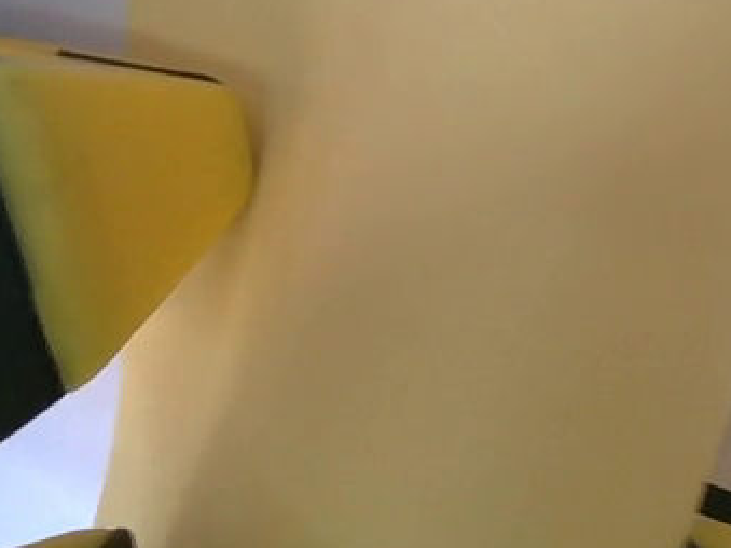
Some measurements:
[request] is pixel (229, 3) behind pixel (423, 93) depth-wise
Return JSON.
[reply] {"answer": true}
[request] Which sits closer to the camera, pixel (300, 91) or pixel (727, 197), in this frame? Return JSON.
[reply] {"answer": "pixel (727, 197)"}
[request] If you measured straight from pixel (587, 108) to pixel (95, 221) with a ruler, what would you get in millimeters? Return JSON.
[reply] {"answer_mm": 53}
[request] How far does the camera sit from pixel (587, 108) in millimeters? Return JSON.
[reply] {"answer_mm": 90}
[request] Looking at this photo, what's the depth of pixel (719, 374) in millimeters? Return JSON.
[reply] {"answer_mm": 92}
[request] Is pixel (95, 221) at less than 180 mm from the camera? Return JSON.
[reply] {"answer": true}
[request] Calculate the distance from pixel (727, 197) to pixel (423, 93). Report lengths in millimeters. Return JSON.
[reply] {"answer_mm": 35}
